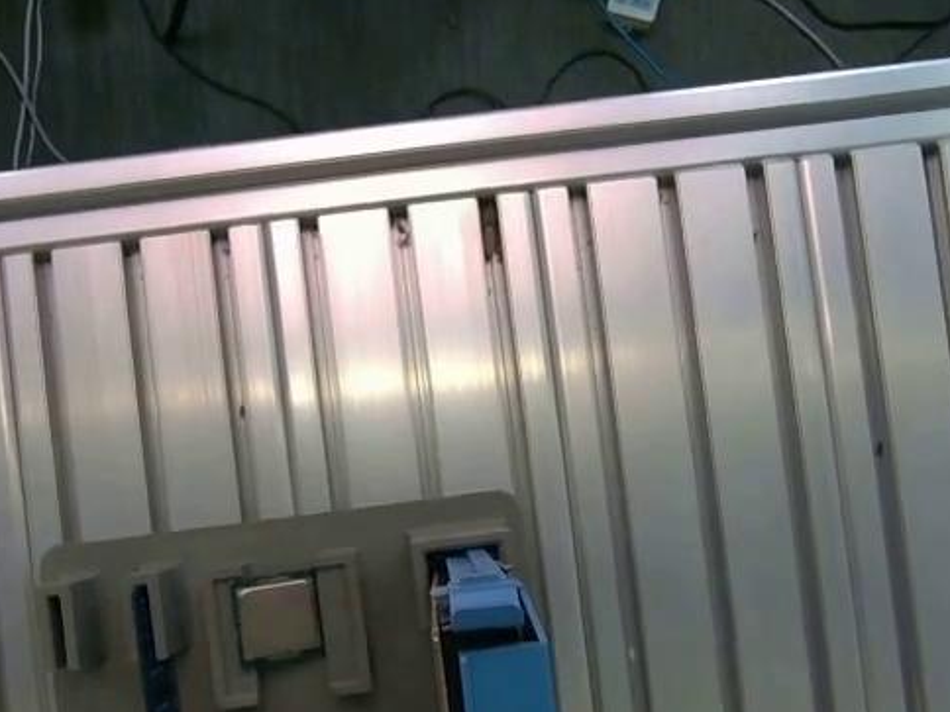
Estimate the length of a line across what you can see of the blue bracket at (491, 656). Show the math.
True size ≈ 2.0 cm
Opposite edges: (460, 662), (547, 646)
Apparent size = sqrt((547 - 460)^2 + (662 - 646)^2) = 88 px
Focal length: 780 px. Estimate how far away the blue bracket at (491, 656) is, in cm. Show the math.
Depth = focal length * true size / apparent size = 780 * 2.0 / 88 = 17.7 cm
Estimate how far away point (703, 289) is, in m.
0.345
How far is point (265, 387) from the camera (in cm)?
34.3
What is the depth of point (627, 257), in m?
0.345
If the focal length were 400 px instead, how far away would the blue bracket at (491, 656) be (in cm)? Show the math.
Depth = focal length * true size / apparent size = 400 * 2.0 / 88 = 9.1 cm
